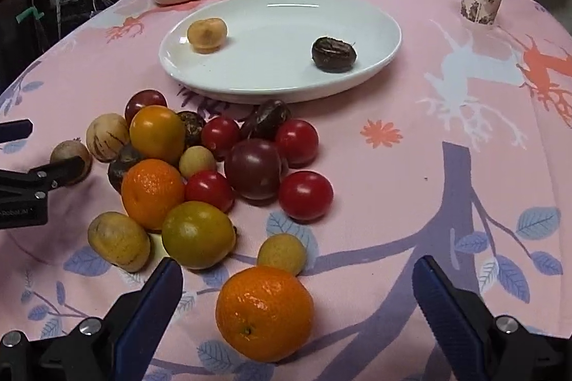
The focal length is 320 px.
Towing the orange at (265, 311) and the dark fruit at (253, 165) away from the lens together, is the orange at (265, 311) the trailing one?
yes
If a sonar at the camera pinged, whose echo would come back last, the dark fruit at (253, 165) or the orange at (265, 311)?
the dark fruit
